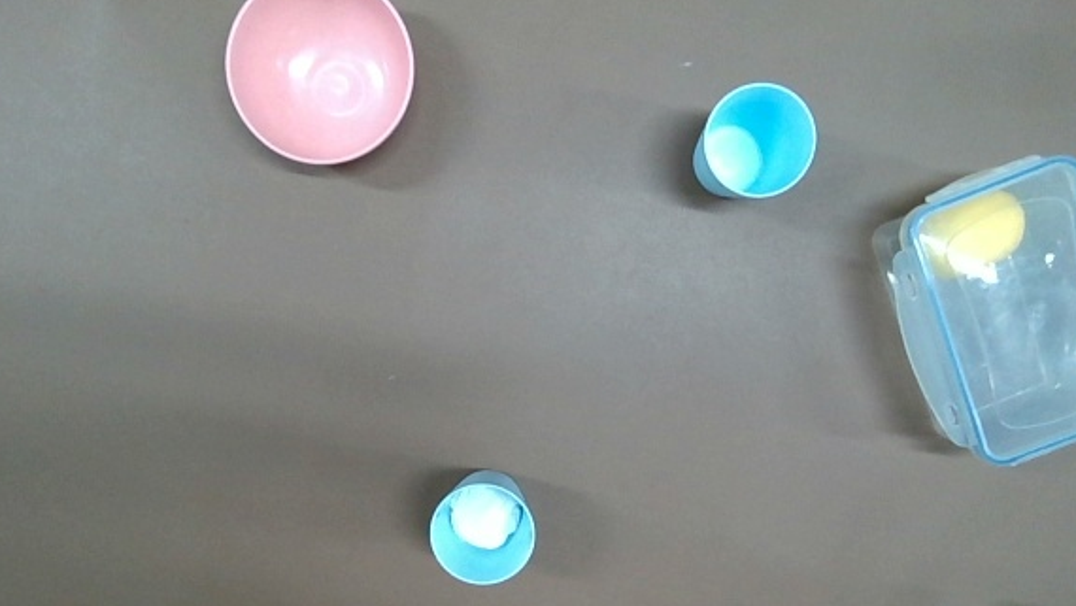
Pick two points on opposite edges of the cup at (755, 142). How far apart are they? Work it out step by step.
Actual size ≈ 8.3 cm
Edge pixels: (755, 84), (755, 197)
Size in the image = 197 - 84 = 113 px
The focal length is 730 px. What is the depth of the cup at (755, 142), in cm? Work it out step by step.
Distance = focal length * actual size / size in the image = 730 * 8.3 / 113 = 53.6 cm
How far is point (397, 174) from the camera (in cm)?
57.5
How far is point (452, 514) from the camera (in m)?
0.58
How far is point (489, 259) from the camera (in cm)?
58.3
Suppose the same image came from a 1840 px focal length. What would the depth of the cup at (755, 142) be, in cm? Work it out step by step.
Distance = focal length * actual size / size in the image = 1840 * 8.3 / 113 = 135.2 cm
